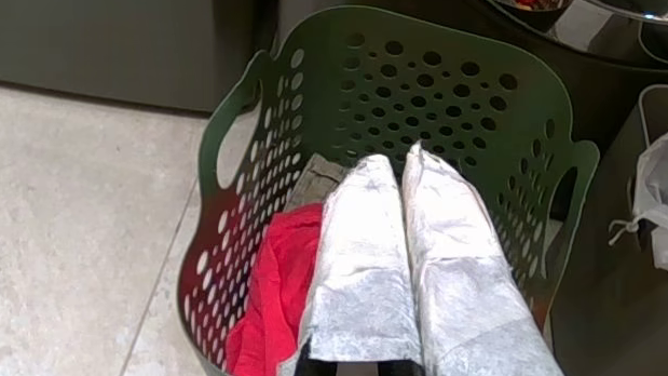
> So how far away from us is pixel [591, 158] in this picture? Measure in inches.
approximately 20.9 in
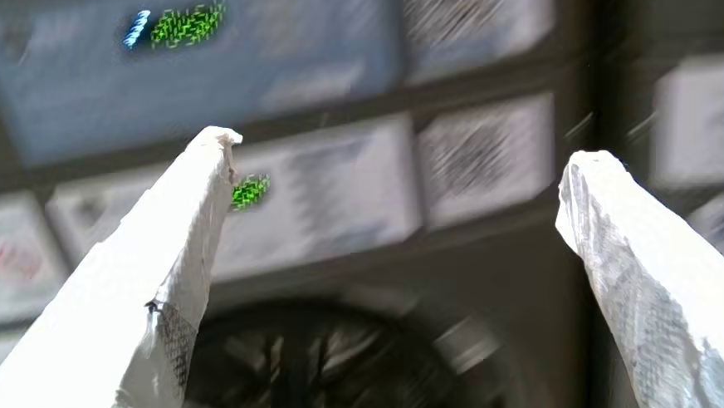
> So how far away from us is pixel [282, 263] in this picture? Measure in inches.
approximately 17.6 in
